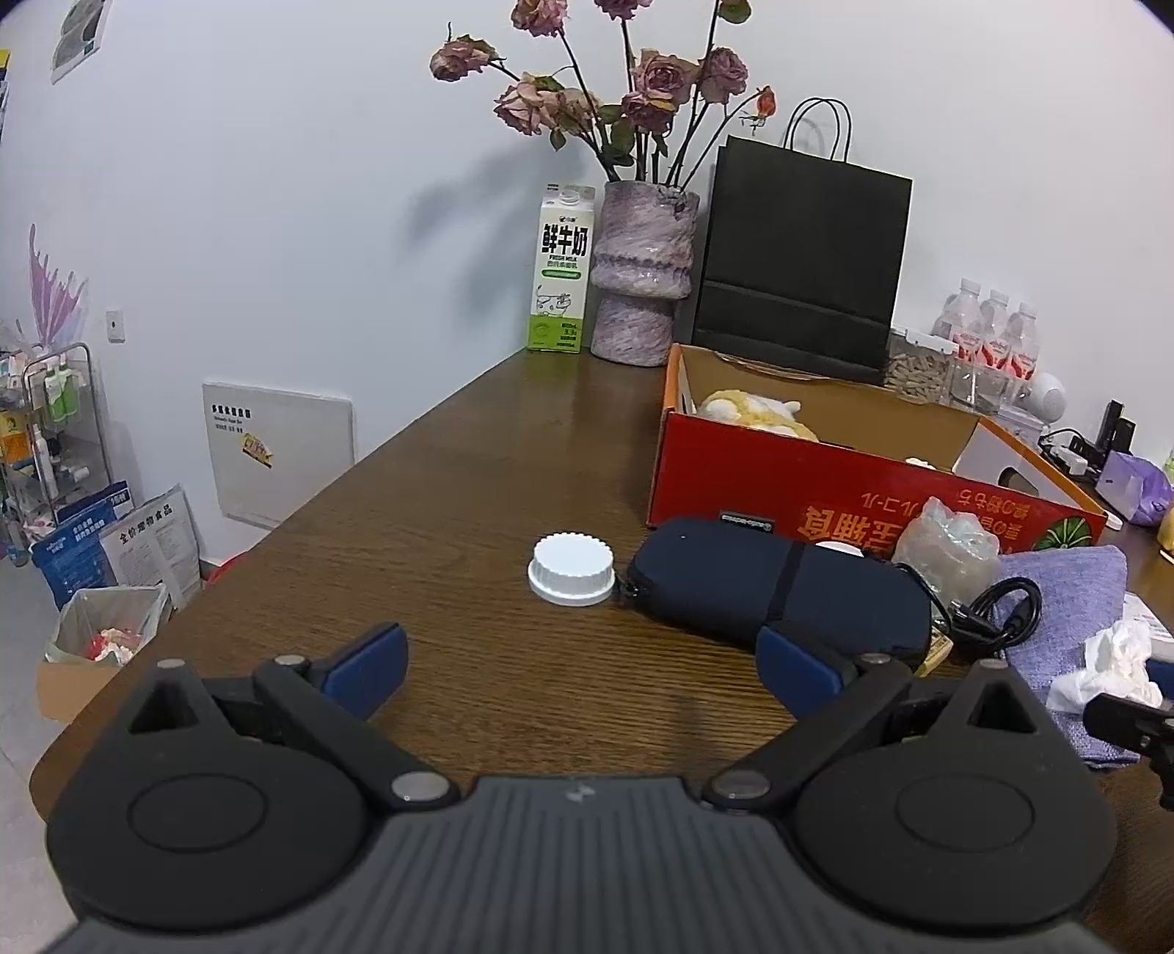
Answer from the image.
Suppose each object is pasted where the other one was. Is the white lid now to the left or right of the navy pouch?
=> Right.
Suppose a lens blur is added that grows stronger with distance from the camera. Which of the yellow plush toy or the navy pouch would be less blurred?
=> The navy pouch.
Sorting objects by depth in ascending order, with depth measured from the camera, which comes last, the yellow plush toy or the white lid?
=> The yellow plush toy.
With x set to the white lid's center column, would img[:, x:] contain the yellow plush toy's center?
=> Yes.
Should the camera swing left or right to bring the red cardboard box at (844, 499) toward the centre of the view?
=> Right.
If the navy pouch were nudged toward the picture's centre line, which way would it travel, right or left?
=> Left.
